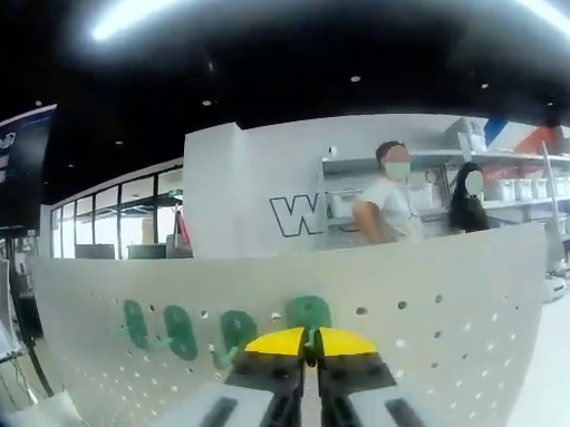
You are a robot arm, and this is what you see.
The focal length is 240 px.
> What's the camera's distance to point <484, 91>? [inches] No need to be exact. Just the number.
72
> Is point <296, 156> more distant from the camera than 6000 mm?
No
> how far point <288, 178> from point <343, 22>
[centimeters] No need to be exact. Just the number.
181
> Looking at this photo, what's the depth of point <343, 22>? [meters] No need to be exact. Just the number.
1.42
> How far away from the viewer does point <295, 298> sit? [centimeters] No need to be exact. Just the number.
13
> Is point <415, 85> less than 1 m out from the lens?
No
